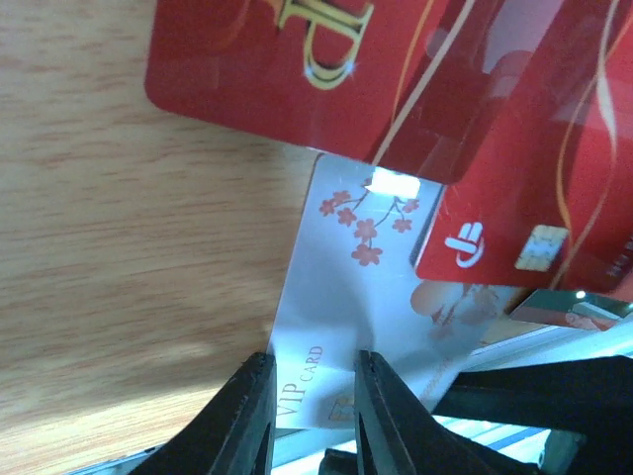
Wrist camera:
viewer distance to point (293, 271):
8.0 centimeters.
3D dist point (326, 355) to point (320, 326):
1.1 centimeters.
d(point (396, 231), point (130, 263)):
5.0 centimeters.
